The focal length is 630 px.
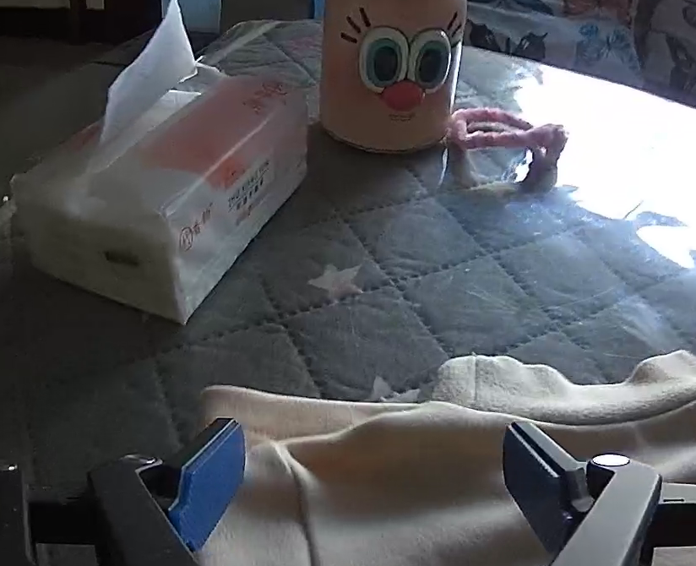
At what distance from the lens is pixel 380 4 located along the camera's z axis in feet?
1.003

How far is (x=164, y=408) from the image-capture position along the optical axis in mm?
218

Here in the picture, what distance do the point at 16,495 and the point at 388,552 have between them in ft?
0.348

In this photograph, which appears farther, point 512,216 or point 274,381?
point 512,216

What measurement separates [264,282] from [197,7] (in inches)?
106.24

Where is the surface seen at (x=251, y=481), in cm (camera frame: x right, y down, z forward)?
(-2.8, 5.6, 17.1)

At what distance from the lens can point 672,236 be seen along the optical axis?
0.323 metres

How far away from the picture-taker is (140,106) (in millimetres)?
237

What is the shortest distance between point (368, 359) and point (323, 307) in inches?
1.31

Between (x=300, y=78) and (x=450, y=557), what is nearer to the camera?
(x=450, y=557)

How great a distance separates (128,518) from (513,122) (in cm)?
36.2

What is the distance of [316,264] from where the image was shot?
0.283 meters

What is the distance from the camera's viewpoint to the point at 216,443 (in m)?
0.119

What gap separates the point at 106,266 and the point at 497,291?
0.556 ft

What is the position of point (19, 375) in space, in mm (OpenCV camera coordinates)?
(-130, 36, 222)

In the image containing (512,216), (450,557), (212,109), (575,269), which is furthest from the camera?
(512,216)

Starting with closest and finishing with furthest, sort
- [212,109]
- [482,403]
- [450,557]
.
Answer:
[450,557]
[482,403]
[212,109]

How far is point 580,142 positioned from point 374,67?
0.546ft

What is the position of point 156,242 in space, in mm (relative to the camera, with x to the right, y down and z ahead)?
(-70, -15, 222)

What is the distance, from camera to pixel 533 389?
200 millimetres

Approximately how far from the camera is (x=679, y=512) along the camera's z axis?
0.277 feet

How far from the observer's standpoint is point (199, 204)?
0.766 feet

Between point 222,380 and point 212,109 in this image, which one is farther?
point 212,109
